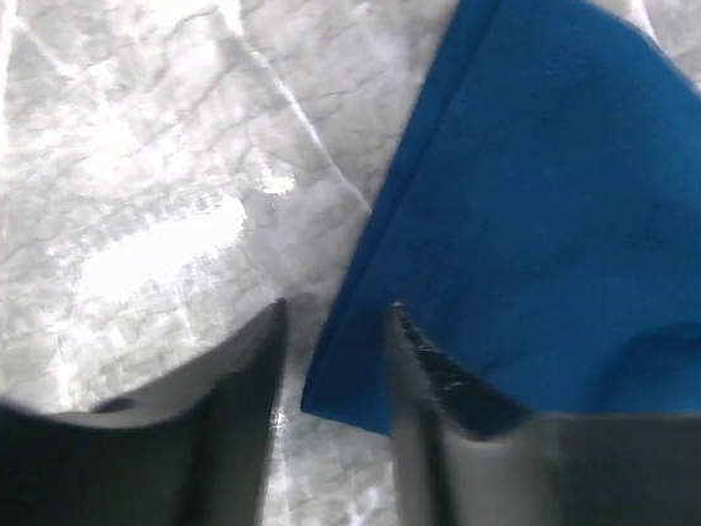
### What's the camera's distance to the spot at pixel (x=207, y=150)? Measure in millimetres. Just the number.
142

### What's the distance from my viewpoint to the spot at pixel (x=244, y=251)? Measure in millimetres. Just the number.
148

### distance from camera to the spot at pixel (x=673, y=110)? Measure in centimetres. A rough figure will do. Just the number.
14

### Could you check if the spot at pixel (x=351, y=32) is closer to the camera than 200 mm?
Yes.

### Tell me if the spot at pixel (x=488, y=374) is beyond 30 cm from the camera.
No.

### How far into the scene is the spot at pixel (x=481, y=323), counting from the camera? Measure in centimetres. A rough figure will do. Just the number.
15

